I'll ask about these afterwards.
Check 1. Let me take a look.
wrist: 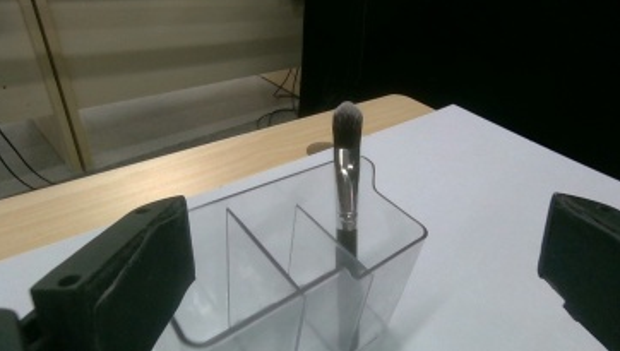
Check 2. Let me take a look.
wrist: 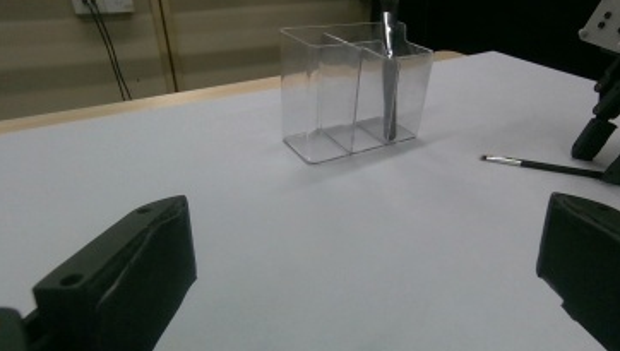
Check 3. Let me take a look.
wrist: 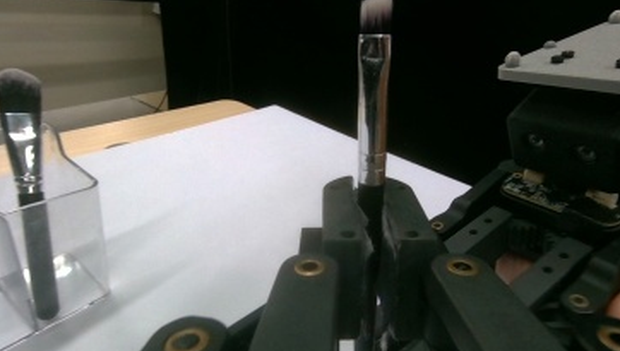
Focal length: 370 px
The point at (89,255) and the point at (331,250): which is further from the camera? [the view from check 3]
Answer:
the point at (89,255)
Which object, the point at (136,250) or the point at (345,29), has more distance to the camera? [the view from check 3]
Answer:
the point at (345,29)
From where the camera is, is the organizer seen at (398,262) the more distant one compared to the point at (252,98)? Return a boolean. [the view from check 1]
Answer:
false
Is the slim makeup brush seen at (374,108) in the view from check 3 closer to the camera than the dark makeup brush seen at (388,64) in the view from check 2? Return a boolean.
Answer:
true
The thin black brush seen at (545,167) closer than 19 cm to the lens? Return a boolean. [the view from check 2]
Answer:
false
